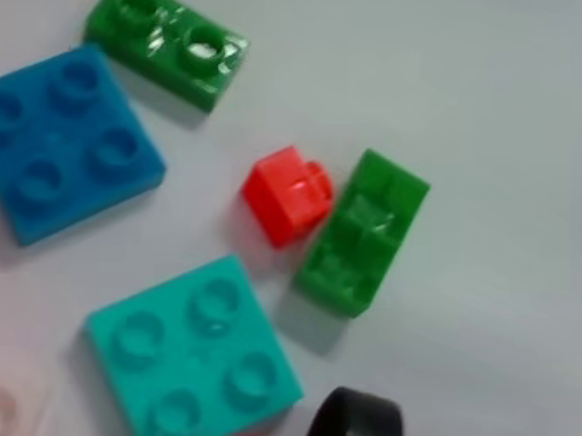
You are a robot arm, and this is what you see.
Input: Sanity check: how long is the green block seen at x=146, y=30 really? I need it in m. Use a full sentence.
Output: End to end, the green block seen at x=146, y=30 spans about 0.031 m.
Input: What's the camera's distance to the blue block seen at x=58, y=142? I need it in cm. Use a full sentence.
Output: From where the picture was taken, the blue block seen at x=58, y=142 is about 20.2 cm away.
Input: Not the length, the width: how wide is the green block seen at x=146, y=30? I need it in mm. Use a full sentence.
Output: Side to side, the width of the green block seen at x=146, y=30 is about 17 mm.
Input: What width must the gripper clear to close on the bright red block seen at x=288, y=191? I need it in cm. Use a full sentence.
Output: The estimated width of the bright red block seen at x=288, y=191 is 1.7 cm.
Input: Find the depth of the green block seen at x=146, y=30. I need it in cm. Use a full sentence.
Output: The z-distance from the camera to the green block seen at x=146, y=30 is 21.6 cm.
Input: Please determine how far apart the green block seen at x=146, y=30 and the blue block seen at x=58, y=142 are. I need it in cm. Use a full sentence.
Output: The actual distance between the green block seen at x=146, y=30 and the blue block seen at x=58, y=142 is close to 3.1 cm.
